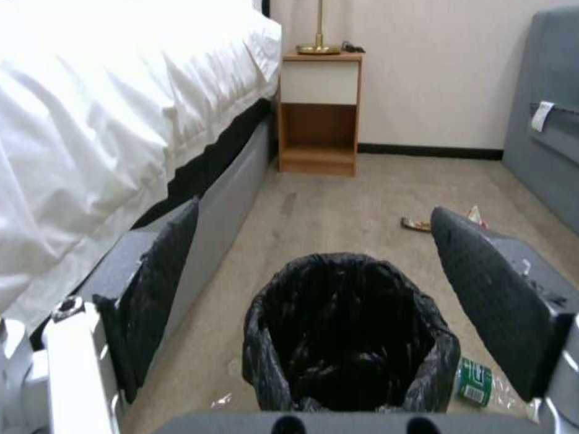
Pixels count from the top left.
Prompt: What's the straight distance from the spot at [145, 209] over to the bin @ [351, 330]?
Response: 39.5 cm

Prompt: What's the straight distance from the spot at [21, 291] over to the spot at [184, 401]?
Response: 38.1 cm

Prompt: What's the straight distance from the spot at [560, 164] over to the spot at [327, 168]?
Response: 95.5 cm

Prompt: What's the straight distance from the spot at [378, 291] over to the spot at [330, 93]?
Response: 108.4 cm

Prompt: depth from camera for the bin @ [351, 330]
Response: 52.1 cm

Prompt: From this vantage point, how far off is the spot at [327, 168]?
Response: 156.2 cm

